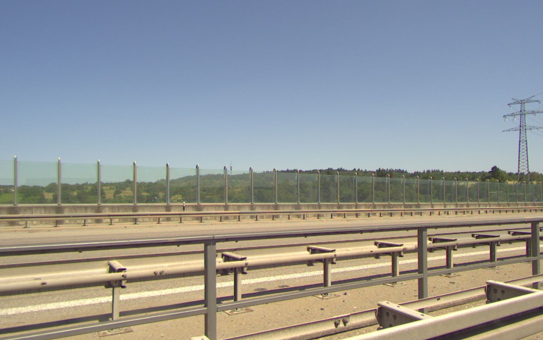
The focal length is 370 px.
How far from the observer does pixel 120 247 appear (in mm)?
10417

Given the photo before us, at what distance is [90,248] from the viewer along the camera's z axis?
410 inches

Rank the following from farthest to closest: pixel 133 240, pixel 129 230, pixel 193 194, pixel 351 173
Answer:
pixel 351 173
pixel 193 194
pixel 129 230
pixel 133 240

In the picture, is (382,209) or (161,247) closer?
(161,247)

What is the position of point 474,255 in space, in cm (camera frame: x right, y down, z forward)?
(449, 182, 818)

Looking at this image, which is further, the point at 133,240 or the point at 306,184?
the point at 306,184

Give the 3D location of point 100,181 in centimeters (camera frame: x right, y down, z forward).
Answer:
(-982, 63, 2098)

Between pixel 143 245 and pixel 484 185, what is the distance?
4132 centimetres

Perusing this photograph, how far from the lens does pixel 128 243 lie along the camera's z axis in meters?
11.6

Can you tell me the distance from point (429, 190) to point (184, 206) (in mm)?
24853

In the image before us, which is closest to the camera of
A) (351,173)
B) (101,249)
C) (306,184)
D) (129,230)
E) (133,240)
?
(101,249)

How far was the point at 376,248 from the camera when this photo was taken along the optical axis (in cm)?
532

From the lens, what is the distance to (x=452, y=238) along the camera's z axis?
679cm

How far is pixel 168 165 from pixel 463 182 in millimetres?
31644

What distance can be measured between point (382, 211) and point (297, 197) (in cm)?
924

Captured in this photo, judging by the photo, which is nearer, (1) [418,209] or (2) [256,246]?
(2) [256,246]

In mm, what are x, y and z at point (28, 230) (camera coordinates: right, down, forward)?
(-11430, 2715, 17007)

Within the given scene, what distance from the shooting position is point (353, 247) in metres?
5.61

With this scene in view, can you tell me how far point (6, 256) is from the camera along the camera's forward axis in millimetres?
8834

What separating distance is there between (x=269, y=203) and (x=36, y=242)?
17039 millimetres

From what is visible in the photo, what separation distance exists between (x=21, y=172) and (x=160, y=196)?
745 centimetres

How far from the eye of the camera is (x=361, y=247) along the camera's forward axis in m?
5.45

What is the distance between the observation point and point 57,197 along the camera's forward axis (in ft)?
65.4
